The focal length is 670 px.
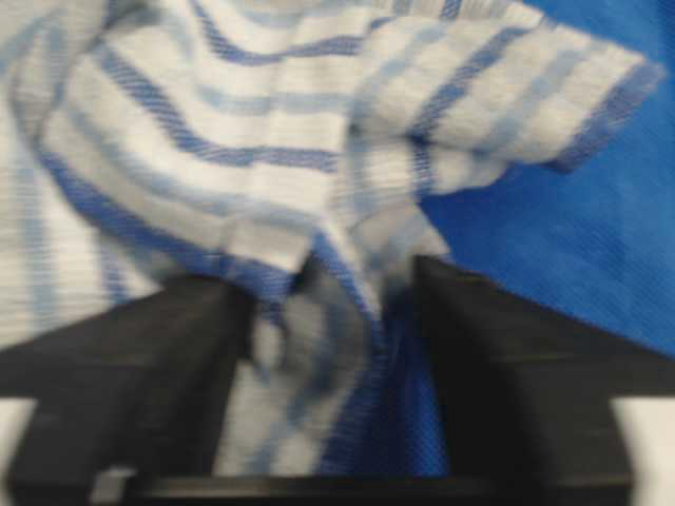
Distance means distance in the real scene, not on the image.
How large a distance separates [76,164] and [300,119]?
0.040m

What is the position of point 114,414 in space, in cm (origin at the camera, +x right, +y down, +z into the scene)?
(-2.8, 2.2, 8.8)

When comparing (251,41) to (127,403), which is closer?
(127,403)

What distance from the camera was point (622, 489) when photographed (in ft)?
0.267

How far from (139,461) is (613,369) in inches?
2.60

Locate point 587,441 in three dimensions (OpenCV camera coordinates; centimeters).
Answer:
(3.3, 2.4, 8.4)

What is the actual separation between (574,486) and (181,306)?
0.231ft

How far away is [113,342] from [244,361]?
37 millimetres

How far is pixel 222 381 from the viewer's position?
0.440ft

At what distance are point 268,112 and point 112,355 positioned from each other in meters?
0.052

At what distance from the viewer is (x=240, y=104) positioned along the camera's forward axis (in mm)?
123

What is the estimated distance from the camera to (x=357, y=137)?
0.128m

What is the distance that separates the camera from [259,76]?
126 millimetres

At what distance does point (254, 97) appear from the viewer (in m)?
0.124

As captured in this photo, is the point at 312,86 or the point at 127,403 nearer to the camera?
the point at 127,403

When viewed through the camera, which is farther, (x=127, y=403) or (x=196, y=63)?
(x=196, y=63)

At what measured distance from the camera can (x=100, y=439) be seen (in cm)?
9.1

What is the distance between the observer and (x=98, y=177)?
115 mm

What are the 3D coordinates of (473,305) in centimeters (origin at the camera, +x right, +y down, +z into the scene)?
(2.6, 1.0, 12.0)

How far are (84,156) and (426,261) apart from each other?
3.04 inches

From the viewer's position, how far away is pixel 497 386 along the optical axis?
9.8cm
